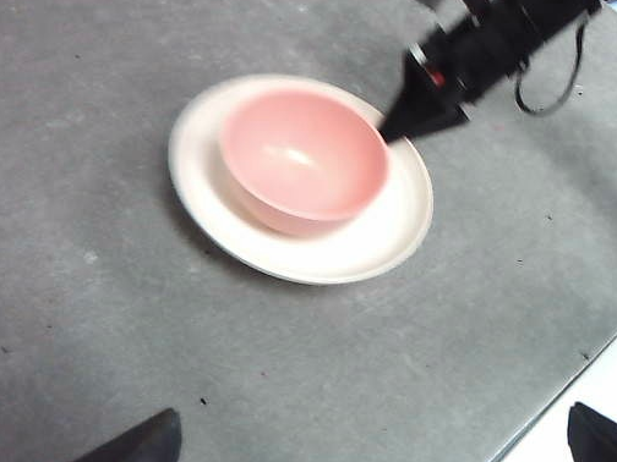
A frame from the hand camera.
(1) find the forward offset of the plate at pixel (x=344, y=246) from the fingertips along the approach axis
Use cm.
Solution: ~33.8 centimeters.
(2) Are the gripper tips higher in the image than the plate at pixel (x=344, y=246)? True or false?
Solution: False.
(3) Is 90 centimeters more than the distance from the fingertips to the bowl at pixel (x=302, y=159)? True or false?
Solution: True.
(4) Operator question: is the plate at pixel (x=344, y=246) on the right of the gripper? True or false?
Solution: False.
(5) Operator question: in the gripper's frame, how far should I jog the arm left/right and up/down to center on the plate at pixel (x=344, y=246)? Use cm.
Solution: 2.8 centimeters left, 5.8 centimeters down.
